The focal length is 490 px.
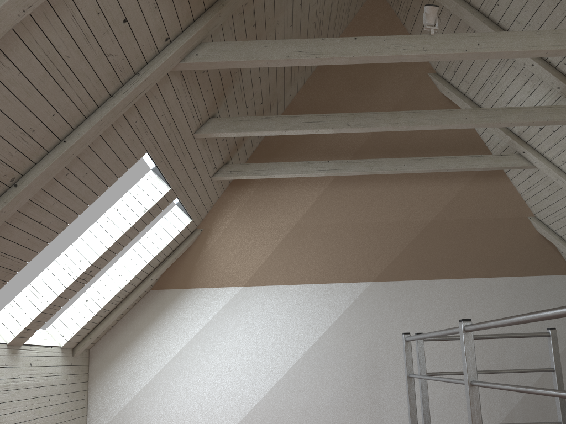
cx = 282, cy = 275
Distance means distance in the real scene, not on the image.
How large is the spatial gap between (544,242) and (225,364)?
2583mm

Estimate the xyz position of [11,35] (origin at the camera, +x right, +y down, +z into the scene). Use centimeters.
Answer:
(-73, -65, 131)

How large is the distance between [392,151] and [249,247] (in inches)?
48.4

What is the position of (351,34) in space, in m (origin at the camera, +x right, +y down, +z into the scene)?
(0.43, -1.49, 3.02)

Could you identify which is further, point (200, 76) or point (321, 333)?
point (321, 333)

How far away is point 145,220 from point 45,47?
1.42 meters

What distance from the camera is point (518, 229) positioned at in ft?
11.9

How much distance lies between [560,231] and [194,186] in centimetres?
260

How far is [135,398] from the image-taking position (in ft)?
12.0

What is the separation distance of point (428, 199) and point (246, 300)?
1.55 meters

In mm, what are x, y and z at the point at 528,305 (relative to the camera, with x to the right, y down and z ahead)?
(1895, 232, 3758)

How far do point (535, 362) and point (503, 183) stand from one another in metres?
1.38

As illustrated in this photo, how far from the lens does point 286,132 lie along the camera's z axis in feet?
8.22

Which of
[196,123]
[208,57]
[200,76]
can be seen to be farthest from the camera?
[196,123]

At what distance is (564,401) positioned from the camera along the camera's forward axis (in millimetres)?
2304

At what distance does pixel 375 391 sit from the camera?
12.0 ft

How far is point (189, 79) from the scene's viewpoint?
2.11m

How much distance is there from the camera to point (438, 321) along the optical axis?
12.3 feet

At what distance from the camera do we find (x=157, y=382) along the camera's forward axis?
3.67 meters

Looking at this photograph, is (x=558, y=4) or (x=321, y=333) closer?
(x=558, y=4)

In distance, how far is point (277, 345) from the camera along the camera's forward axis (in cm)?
372

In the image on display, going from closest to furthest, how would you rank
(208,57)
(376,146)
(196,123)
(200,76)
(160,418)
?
1. (208,57)
2. (200,76)
3. (196,123)
4. (376,146)
5. (160,418)
